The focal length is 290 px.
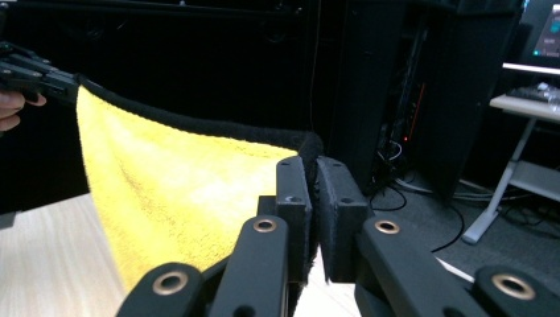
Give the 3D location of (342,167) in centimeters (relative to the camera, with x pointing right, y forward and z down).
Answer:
(2.1, 9.6, 0.3)

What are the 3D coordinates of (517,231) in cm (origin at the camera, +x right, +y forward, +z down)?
(142.0, 170.2, 44.0)

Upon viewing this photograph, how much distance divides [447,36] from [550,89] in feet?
1.86

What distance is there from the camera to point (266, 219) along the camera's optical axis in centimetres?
7.2

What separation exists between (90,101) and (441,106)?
1.88 m

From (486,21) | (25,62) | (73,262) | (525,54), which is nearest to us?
(25,62)

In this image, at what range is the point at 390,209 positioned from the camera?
186.7 centimetres

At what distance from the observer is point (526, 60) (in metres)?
1.57

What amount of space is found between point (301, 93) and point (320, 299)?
0.90 m

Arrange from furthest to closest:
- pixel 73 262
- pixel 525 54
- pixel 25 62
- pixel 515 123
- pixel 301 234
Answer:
pixel 515 123, pixel 525 54, pixel 73 262, pixel 25 62, pixel 301 234

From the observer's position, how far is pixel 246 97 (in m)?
1.14

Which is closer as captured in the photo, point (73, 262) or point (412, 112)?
point (73, 262)

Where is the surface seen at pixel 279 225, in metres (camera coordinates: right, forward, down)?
(0.000, 0.070, 0.016)

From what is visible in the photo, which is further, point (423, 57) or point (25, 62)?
point (423, 57)

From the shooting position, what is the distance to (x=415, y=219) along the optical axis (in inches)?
69.64

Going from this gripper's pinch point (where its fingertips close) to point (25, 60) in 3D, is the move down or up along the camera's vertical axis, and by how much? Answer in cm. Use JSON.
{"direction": "up", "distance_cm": 11.9}

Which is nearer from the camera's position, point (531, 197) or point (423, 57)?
point (423, 57)

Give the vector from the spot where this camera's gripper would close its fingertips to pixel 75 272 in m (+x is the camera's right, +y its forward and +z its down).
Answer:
(-0.299, 0.294, 0.157)

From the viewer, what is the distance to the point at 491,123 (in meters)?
1.94

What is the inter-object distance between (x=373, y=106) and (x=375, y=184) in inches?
24.22

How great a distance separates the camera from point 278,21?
105.3cm

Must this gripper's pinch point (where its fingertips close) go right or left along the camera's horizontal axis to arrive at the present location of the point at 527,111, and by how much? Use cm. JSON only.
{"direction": "right", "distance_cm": 107.8}

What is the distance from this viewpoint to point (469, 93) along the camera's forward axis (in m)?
1.48

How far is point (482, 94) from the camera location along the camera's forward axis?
54.82 inches

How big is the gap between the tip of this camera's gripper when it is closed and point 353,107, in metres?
1.68

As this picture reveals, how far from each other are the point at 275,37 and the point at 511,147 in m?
1.74

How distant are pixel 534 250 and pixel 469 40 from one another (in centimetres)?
119.2
